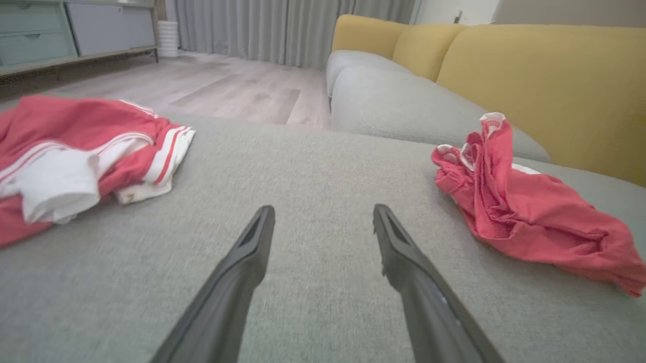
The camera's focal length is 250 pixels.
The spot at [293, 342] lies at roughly 6 inches from the camera.
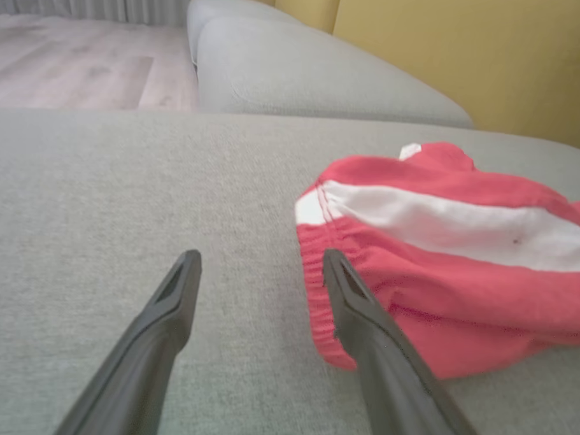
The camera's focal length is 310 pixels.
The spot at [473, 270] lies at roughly 6 inches from the camera.
